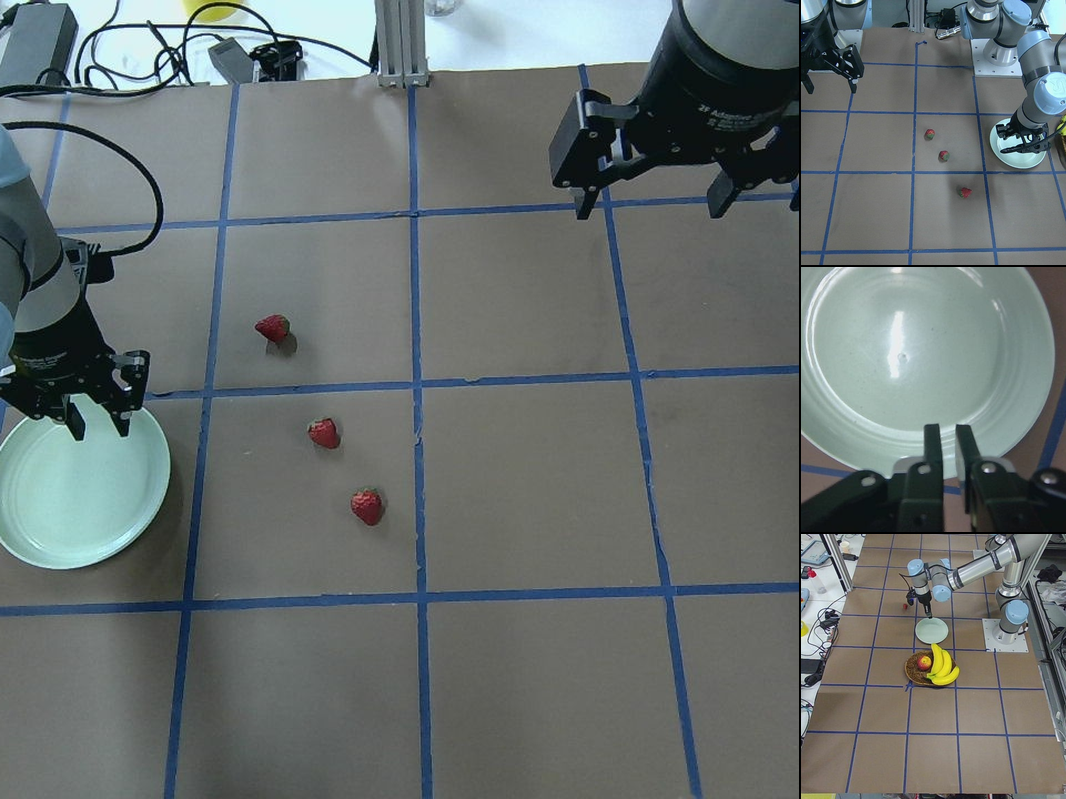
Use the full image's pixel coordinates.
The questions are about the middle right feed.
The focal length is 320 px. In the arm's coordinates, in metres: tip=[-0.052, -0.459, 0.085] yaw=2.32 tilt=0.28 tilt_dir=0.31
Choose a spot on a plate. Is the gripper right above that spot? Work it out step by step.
Plate: at (899, 360)
Where the gripper would land: (957, 369)
Gap right in the image ≈ -0.042 m
Gap up in the image ≈ 0.005 m
Image right, in the arm's axes = (cos(yaw), sin(yaw)) = (cos(2.32), sin(2.32)) = (-0.681, 0.732)
Image up, in the arm's axes = (-sin(yaw), cos(yaw)) = (-0.732, -0.681)
Move = gap right × image right + gap up × image up = -0.042 × (-0.681, 0.732) + 0.005 × (-0.732, -0.681) = (0.025, -0.034) m
New position = tip + move = (-0.052, -0.459) + (0.025, -0.034) = (-0.027, -0.493) m
Length of the move = √(0.025² + (-0.034)²) = 0.042 m
Lined up (within 0.02 m)? 0.042 ≥ 0.02, so no
